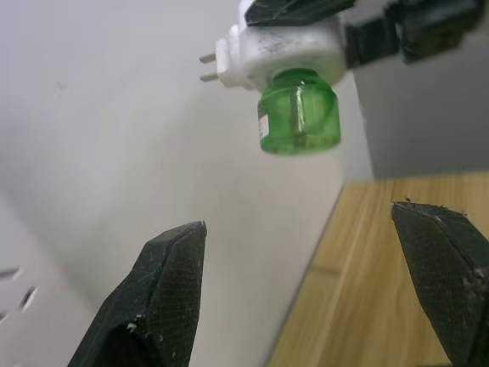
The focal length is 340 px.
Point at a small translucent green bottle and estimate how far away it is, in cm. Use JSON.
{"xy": [299, 118], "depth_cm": 15.3}
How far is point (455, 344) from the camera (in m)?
0.071
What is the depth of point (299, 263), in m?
0.459
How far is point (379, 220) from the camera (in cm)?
48.8
